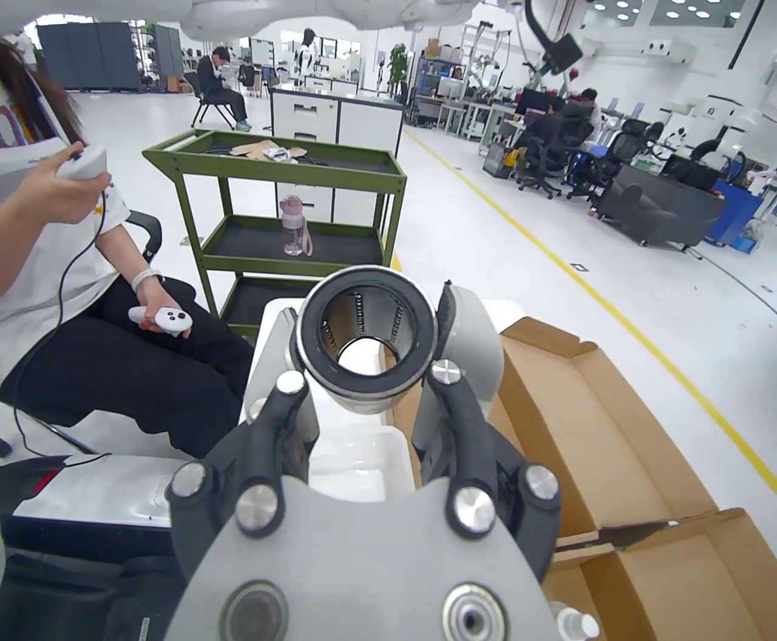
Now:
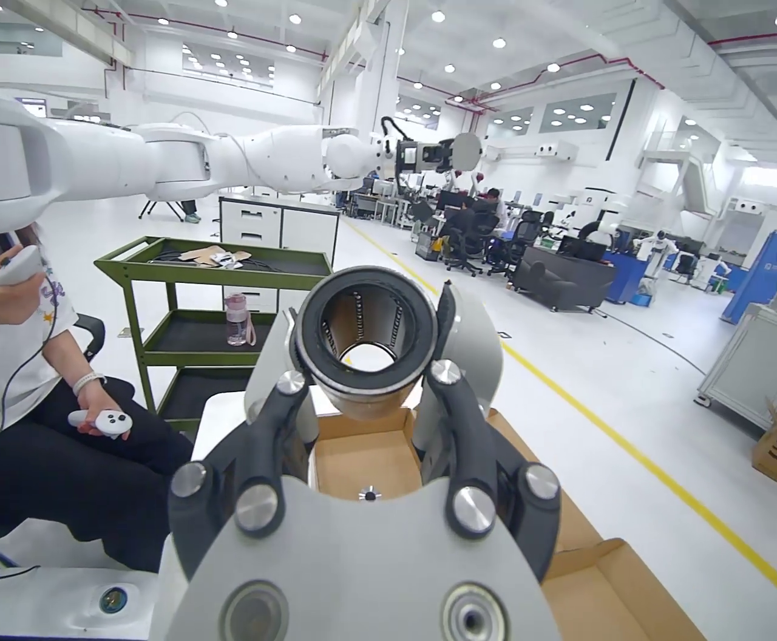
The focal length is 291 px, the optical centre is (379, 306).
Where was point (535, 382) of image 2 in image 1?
[609, 322]
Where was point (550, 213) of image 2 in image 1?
[659, 125]
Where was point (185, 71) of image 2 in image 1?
out of view
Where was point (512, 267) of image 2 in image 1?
[599, 190]
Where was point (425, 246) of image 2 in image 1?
[496, 160]
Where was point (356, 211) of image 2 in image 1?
[417, 118]
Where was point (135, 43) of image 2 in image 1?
out of view
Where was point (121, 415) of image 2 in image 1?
[181, 313]
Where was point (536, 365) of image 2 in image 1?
[612, 304]
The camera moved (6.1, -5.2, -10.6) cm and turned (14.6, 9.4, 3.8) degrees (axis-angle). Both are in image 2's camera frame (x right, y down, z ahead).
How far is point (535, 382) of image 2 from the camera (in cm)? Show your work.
Same point in image 1: (609, 322)
Lens distortion: too large to triangulate
Depth ≈ 190.9 cm
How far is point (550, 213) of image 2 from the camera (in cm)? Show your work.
Same point in image 1: (659, 125)
Lens distortion: too large to triangulate
Depth ≈ 381.2 cm
